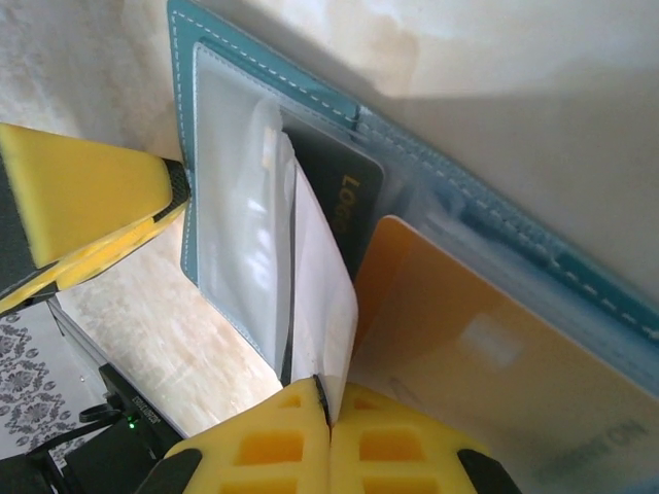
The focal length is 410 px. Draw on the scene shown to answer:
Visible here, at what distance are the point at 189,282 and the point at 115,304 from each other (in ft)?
0.471

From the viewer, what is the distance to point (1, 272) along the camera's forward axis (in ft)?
0.314

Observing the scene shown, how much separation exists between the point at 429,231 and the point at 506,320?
0.074ft

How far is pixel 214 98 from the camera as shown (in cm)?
10.2

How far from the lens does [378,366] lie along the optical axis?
108 mm

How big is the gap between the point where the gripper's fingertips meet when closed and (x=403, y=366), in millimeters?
21

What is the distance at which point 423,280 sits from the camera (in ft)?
0.283

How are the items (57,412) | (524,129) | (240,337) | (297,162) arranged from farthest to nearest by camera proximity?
(57,412) → (240,337) → (297,162) → (524,129)

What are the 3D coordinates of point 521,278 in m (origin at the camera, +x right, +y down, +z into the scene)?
(0.034, 0.005, 0.072)

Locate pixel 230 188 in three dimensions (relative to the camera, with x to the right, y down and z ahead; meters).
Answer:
(-0.028, -0.018, 0.115)

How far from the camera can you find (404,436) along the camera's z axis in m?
0.070

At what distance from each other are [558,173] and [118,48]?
14.6cm

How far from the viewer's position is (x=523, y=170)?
0.065 m

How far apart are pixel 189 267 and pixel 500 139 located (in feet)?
0.430

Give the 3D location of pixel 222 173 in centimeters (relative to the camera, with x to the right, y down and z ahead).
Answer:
(-3.0, -2.2, 11.4)

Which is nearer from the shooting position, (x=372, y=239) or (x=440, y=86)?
(x=440, y=86)

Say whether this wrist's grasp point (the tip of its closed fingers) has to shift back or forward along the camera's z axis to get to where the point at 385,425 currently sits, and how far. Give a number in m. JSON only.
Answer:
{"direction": "back", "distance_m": 0.023}

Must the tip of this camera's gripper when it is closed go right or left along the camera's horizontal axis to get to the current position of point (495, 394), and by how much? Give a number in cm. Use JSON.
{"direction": "right", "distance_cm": 3.5}

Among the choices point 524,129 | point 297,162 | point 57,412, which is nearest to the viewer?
point 524,129

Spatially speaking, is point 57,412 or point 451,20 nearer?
point 451,20

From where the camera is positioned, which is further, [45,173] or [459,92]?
[45,173]

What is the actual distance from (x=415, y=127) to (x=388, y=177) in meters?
0.011

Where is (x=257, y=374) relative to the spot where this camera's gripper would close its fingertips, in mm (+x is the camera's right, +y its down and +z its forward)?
(-30, 15, 74)

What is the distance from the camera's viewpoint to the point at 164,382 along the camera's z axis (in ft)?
0.920

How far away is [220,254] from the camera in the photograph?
133 millimetres

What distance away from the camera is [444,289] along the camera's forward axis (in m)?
0.084

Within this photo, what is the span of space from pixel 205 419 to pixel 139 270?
10.2cm
